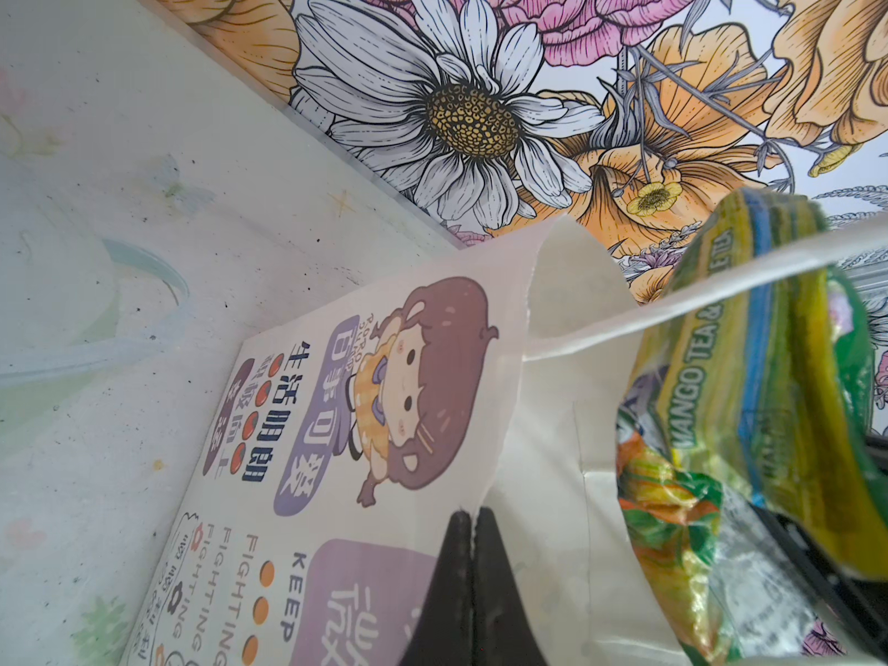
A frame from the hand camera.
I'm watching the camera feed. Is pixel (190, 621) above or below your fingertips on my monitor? below
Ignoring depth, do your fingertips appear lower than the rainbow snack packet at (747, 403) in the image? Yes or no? yes
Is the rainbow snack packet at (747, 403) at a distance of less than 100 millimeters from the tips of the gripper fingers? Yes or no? yes
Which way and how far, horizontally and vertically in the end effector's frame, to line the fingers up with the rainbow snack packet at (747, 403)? 64 millimeters right, 33 millimeters up
